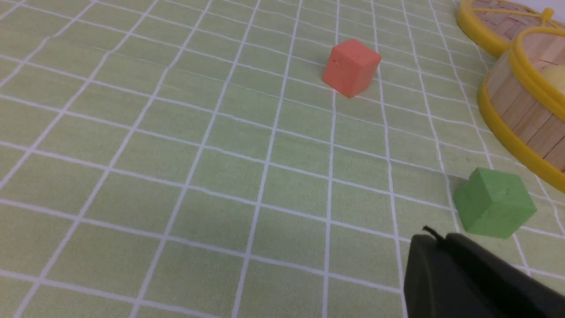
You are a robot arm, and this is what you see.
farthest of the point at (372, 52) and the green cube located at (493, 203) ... The point at (372, 52)
